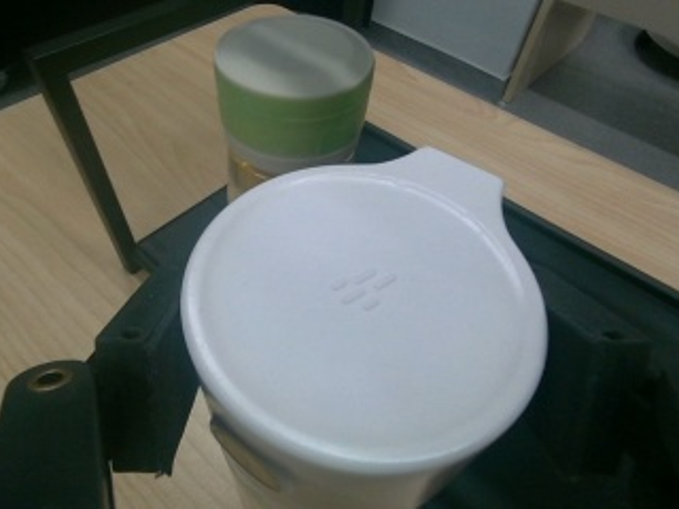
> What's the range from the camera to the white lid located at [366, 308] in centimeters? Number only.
7.8
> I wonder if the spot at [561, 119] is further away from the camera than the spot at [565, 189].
Yes.
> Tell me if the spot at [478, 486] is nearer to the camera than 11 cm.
No.
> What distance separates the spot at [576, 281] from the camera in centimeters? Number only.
31.6
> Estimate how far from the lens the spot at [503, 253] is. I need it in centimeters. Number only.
8.8
